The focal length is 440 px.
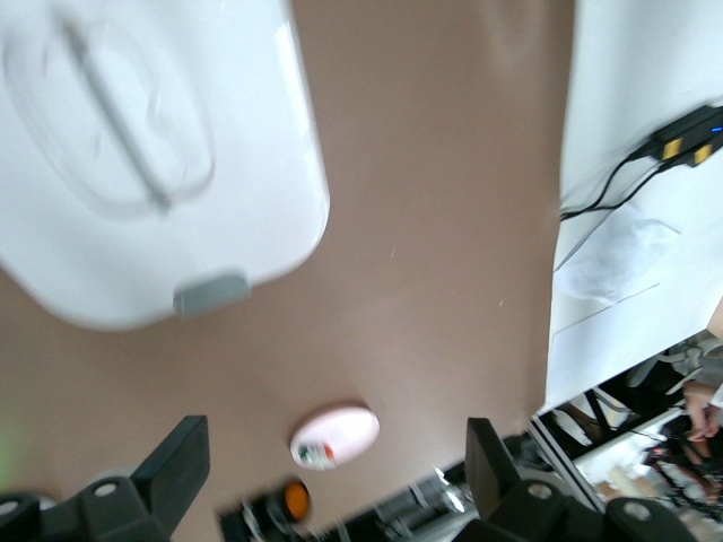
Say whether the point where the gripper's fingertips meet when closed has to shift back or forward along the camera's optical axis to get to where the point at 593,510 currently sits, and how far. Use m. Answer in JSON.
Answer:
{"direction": "back", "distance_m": 0.058}

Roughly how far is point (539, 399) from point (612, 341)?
23.9cm

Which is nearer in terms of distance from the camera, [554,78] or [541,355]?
[554,78]

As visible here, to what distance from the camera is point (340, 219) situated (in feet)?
1.87

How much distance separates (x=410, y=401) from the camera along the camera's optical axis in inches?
36.42

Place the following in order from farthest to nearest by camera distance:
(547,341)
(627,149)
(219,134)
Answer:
(547,341)
(627,149)
(219,134)

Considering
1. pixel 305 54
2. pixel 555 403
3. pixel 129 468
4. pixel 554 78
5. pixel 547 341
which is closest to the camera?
pixel 305 54

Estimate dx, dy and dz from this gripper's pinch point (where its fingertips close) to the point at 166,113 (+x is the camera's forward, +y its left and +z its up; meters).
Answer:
(0.115, 0.117, 0.167)

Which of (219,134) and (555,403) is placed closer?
(219,134)

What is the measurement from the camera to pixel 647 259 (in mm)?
885

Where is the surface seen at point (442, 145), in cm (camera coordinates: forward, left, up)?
(55.4, -9.8, 16.6)

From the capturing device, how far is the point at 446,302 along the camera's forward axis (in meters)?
0.76

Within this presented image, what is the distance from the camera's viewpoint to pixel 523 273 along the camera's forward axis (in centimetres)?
78.7

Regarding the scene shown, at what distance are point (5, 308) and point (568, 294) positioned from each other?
91.0 centimetres

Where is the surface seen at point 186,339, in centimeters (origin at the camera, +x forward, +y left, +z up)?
(60.4, 24.6, -8.8)

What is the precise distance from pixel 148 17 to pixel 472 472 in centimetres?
28.4

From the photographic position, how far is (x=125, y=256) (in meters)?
0.33

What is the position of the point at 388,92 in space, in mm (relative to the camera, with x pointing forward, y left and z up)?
(486, -26, 205)

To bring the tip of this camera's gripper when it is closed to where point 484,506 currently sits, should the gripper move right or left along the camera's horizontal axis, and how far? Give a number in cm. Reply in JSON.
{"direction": "right", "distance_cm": 4.4}

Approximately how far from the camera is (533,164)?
629mm

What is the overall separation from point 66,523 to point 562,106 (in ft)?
2.14

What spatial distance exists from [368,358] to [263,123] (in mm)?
541

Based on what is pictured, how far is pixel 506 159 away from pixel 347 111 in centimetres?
25.0

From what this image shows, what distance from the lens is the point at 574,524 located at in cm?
9.9

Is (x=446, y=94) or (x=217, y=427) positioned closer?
(x=446, y=94)

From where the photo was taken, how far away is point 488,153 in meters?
0.59

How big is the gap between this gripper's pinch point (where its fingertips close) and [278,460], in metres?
0.80
